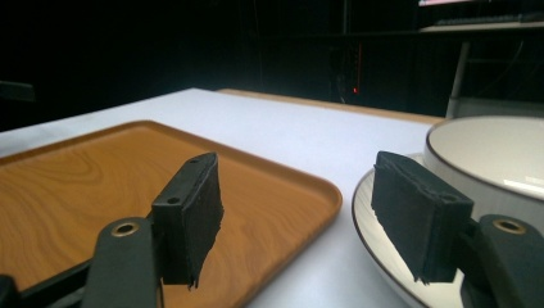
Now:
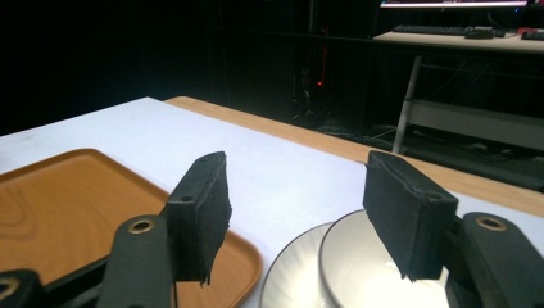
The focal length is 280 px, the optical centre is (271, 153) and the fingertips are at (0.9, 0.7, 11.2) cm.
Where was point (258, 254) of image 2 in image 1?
[334, 187]
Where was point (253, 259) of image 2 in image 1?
[327, 194]
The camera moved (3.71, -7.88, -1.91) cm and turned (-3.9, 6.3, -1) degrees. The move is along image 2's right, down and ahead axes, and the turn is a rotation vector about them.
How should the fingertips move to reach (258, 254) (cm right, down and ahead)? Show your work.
Same point in image 1: (334, 187)
Lens distortion: small
With the camera's turn undone = (334, 187) rotated by (3.9, -6.3, 1) degrees = (302, 168)
Shift in y = 168 − 254 = -86 px
Pixels from centre = 168 − 153 = 15 px
Depth = (focal length × move down − pixels from centre × move ahead) ÷ shift = (280 × (-7.88) − 15 × (-1.91)) ÷ (-86) = (-2206.4 − (-28.65)) ÷ (-86) = -2177.75 ÷ (-86) = 25.3 cm
Right of the camera = (x − centre x) × depth ÷ focal length = (258 − 271) × 25.3 ÷ 280 = -1.2 cm
Down from the camera = (y − centre y) × depth ÷ focal length = (254 − 153) × 25.3 ÷ 280 = 9.1 cm
From the fingertips = (right, down, depth) − fingertips = (-1.2, 9.1, 25.3) − (0.9, 0.7, 11.2) = (-2.1, 8.4, 14.1) cm
Between the fingers? no
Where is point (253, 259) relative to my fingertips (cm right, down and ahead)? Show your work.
Same point in image 1: (327, 194)
Lens distortion: small
With the camera's turn undone = (327, 194) rotated by (3.9, -6.3, 1) degrees = (295, 175)
Shift in y = 175 − 259 = -84 px
Pixels from centre = 175 − 153 = 22 px
Depth = (focal length × move down − pixels from centre × move ahead) ÷ shift = (280 × (-7.88) − 22 × (-1.91)) ÷ (-84) = (-2206.4 − (-42.02)) ÷ (-84) = -2164.38 ÷ (-84) = 25.8 cm
Right of the camera = (x − centre x) × depth ÷ focal length = (253 − 271) × 25.8 ÷ 280 = -1.7 cm
Down from the camera = (y − centre y) × depth ÷ focal length = (259 − 153) × 25.8 ÷ 280 = 9.8 cm
From the fingertips = (right, down, depth) − fingertips = (-1.7, 9.8, 25.8) − (0.9, 0.7, 11.2) = (-2.6, 9.1, 14.6) cm
Between the fingers? no
